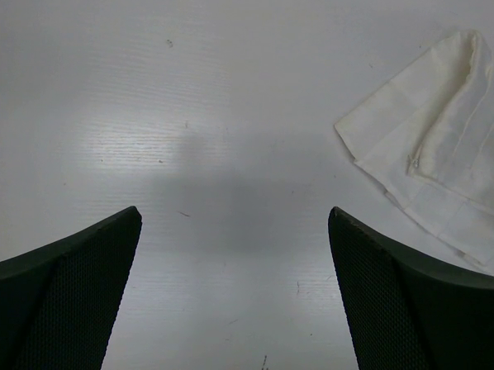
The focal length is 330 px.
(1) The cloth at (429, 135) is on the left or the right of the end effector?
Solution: Right.
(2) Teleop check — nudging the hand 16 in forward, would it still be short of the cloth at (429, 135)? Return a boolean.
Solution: False
